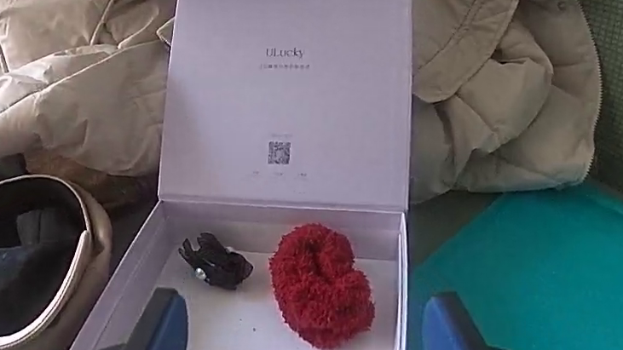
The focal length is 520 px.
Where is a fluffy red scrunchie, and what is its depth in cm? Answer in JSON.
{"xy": [324, 297], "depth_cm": 37.5}
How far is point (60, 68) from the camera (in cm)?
44.8
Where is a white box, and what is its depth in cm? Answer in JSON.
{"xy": [291, 48], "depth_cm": 46.6}
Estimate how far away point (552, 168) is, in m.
0.51
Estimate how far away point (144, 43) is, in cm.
49.3
